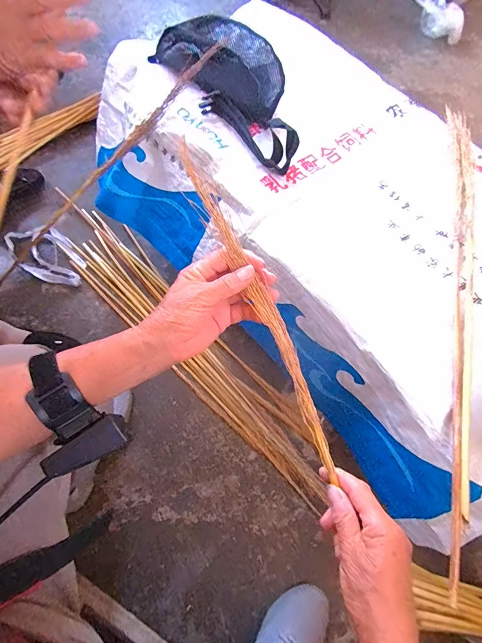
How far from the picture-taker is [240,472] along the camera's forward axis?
678 millimetres

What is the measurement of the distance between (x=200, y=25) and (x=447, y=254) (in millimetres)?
635

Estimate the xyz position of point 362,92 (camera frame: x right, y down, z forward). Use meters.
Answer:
(0.240, -0.453, 0.695)

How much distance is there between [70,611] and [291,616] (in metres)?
0.357

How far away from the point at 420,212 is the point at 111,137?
2.350 ft

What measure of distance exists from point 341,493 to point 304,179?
0.494 meters

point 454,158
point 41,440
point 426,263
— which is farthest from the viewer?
point 454,158

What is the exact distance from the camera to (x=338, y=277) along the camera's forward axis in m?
0.530

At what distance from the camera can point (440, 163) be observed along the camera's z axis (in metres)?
0.615

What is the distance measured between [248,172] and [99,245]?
48.3 centimetres

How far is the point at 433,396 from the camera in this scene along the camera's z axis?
1.520ft

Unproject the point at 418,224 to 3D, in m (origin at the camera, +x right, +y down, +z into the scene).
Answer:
(0.293, -0.159, 0.578)

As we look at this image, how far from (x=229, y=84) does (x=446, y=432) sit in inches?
25.99

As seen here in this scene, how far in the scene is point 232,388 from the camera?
2.385 ft

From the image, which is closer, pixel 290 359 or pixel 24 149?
pixel 290 359

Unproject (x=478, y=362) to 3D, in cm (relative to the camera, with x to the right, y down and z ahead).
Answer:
(32.5, 5.6, 48.2)

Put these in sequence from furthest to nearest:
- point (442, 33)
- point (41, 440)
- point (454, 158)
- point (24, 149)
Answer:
point (442, 33), point (24, 149), point (454, 158), point (41, 440)

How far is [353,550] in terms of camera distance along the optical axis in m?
0.282

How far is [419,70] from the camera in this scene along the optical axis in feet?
3.858

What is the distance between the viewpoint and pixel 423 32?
1242 millimetres

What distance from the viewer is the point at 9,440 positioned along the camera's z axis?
0.924 ft

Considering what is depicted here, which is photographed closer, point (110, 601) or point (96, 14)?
point (110, 601)

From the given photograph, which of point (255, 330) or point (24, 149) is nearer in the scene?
point (255, 330)
